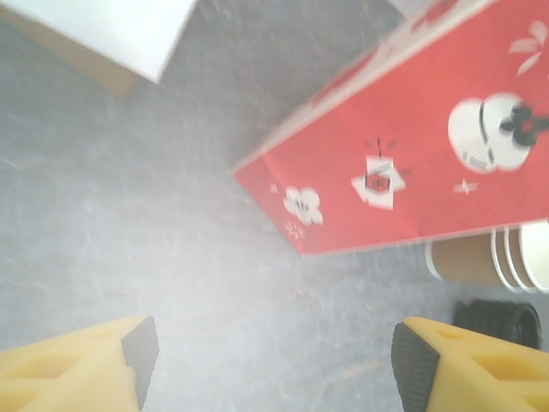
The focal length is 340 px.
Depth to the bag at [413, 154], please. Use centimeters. 18.7
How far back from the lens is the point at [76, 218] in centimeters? 23.5
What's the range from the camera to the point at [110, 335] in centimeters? 7.8
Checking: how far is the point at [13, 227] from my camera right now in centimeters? 21.4
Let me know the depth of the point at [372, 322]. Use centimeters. 37.4
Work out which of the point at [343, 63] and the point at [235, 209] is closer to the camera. point at [235, 209]
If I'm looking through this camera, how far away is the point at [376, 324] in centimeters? 37.6
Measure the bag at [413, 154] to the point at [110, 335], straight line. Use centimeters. 17.0
